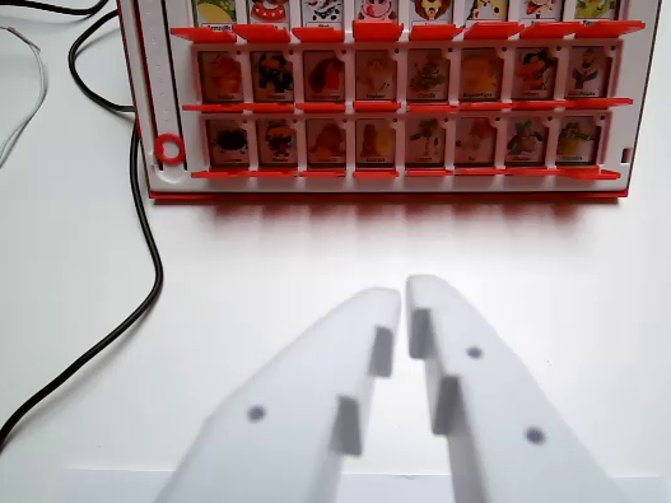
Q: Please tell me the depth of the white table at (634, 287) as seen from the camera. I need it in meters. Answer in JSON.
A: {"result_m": 0.251}
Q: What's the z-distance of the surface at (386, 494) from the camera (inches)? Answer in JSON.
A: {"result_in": 8.3}
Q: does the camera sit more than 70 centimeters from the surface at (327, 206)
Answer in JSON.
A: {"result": false}
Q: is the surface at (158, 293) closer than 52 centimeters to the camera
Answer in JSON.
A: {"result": true}
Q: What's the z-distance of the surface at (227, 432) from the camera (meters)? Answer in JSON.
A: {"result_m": 0.061}
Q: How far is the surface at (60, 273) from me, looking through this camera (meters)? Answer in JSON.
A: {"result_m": 0.278}
